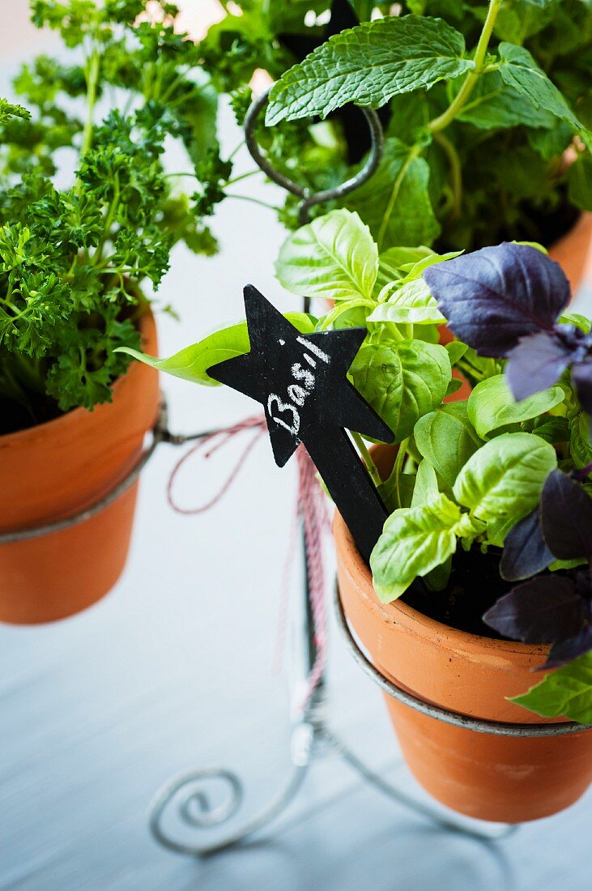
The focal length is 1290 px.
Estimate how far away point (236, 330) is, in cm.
41.1
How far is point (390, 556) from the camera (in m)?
0.381
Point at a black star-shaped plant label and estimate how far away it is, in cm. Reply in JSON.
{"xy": [312, 406], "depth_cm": 39.8}
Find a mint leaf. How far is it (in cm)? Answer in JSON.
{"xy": [368, 67], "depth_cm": 42.3}
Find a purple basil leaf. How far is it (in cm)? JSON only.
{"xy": [499, 295], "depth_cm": 36.8}
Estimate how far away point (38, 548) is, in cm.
50.9
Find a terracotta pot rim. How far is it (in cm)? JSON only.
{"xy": [420, 617], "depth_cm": 40.2}
